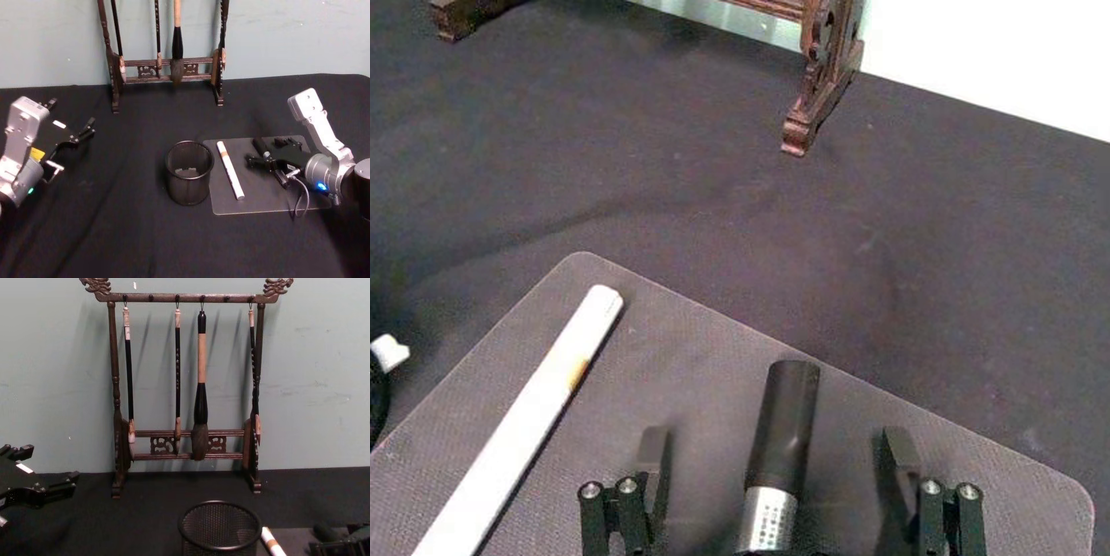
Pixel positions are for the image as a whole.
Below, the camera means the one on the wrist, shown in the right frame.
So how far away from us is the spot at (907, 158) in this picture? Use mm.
288 millimetres
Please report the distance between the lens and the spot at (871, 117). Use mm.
310 millimetres
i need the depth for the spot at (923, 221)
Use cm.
26 centimetres
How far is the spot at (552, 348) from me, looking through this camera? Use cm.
21 centimetres
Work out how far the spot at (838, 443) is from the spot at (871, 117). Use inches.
8 inches
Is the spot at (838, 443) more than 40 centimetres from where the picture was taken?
no
